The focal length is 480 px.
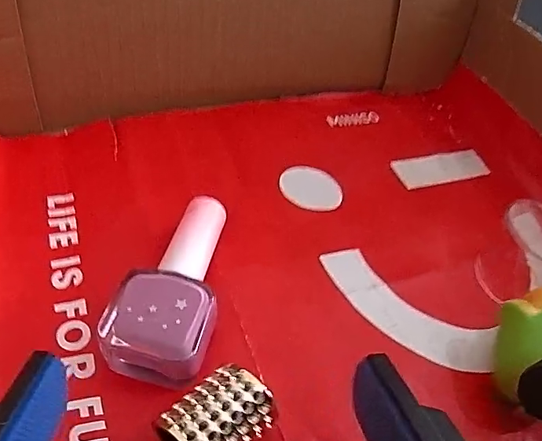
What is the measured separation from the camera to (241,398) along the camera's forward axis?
0.440 ft

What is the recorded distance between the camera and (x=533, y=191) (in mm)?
262

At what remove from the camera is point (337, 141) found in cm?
27.2

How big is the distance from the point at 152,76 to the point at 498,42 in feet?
0.728

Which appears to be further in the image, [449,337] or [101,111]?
[101,111]

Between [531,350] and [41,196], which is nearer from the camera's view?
[531,350]

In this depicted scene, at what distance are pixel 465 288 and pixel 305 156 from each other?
10.8cm

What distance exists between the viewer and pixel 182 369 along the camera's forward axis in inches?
5.87

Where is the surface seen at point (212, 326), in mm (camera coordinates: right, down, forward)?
(-20, 37, 164)

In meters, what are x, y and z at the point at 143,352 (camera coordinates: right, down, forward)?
(-0.040, 0.042, 0.146)

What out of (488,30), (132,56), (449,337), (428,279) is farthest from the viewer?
(488,30)

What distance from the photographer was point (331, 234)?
219 mm

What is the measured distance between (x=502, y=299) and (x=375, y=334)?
0.235ft

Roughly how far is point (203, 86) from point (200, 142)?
0.037 meters

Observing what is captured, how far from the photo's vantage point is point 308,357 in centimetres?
17.2

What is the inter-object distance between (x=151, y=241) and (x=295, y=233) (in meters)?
0.063

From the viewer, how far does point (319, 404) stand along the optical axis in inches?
6.27

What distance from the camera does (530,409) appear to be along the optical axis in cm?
13.1

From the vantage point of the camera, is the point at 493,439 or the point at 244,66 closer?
the point at 493,439

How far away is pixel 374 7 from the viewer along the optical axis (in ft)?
0.867

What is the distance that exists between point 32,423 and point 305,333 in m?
0.112

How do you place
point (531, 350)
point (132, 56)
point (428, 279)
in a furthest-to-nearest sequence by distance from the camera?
1. point (132, 56)
2. point (428, 279)
3. point (531, 350)

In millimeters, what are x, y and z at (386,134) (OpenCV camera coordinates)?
(71, -52, 286)
